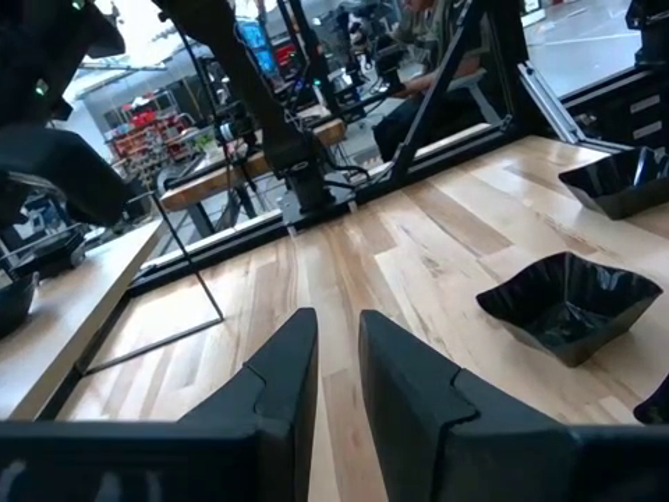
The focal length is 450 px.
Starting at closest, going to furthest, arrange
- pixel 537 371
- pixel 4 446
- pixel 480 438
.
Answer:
pixel 4 446, pixel 480 438, pixel 537 371

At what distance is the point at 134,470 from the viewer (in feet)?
0.112

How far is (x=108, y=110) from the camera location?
313.8 centimetres

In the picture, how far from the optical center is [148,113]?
3.163 metres

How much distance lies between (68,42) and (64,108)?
0.126ft

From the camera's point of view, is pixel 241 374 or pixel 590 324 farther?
pixel 590 324

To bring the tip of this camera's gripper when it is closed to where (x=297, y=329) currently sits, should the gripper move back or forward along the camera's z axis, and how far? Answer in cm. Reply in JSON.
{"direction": "back", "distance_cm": 1.8}

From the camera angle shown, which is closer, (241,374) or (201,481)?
(201,481)

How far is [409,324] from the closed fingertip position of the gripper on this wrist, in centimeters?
31.2

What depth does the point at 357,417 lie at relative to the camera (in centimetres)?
33.3

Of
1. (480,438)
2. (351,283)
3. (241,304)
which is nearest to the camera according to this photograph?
(480,438)

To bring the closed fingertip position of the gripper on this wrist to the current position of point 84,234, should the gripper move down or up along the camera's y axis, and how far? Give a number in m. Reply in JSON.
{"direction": "up", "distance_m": 0.038}

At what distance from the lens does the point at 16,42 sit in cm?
23.2

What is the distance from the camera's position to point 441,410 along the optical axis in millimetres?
63

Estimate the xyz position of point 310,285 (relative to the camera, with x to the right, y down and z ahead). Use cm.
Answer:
(-3.1, 4.2, 55.9)

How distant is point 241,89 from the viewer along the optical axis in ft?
2.019

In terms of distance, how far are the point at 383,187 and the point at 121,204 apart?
1.861 ft

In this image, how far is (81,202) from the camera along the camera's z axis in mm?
207

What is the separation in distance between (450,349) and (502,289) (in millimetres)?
61

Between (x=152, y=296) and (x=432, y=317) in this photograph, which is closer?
(x=432, y=317)

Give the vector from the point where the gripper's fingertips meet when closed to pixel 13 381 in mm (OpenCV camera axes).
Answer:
(-189, 55, 137)

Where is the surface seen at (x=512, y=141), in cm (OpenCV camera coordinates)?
(29.3, -18.1, 76.9)

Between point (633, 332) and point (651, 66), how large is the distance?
31.10 inches

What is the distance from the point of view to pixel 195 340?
0.542 m

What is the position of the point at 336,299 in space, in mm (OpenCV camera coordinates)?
(1, 54, 504)

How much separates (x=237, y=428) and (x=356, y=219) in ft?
2.238

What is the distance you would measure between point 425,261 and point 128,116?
324.3 cm
